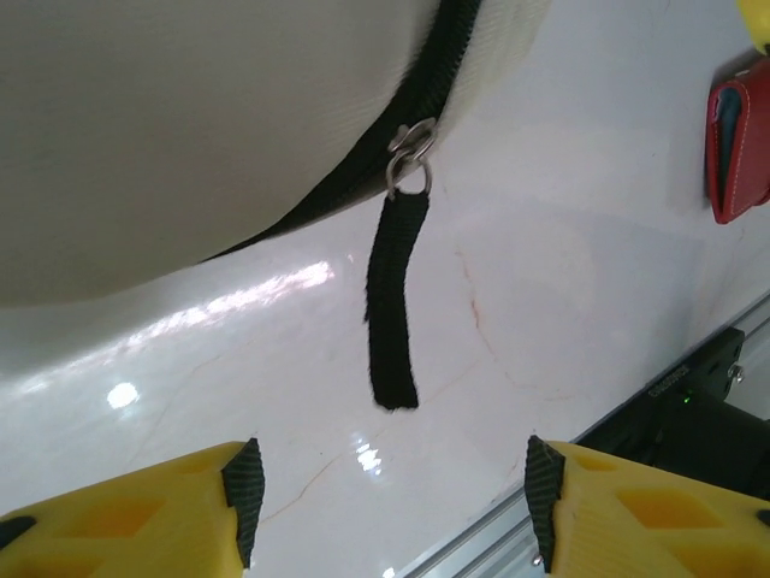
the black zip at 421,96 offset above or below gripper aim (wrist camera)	Up: 2.5 in.
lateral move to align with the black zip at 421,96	Right: 0.3 in.
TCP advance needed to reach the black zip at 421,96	2.2 in.
